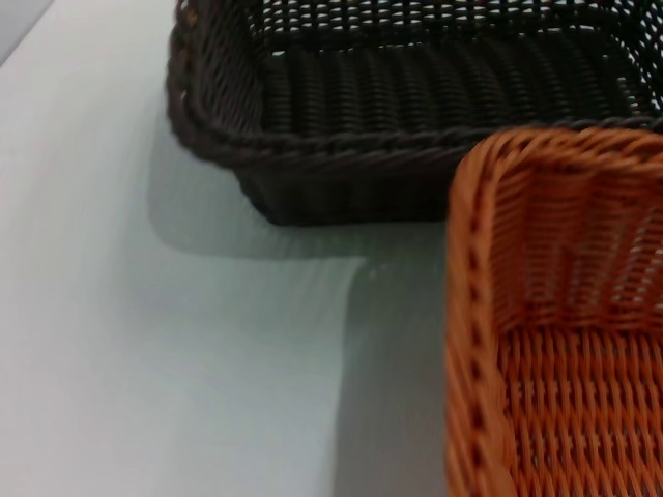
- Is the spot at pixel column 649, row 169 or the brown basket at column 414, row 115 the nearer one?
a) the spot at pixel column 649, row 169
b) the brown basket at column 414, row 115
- a
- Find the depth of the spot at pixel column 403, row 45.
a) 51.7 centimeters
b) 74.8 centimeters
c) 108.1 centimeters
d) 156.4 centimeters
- a
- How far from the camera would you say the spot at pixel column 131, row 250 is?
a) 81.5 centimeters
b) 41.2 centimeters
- b
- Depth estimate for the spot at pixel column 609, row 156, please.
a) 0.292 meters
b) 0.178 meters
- a
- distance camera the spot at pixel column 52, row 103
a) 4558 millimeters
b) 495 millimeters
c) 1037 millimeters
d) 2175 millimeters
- b
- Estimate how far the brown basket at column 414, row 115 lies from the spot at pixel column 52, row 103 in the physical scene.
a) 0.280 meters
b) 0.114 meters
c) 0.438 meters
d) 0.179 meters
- a
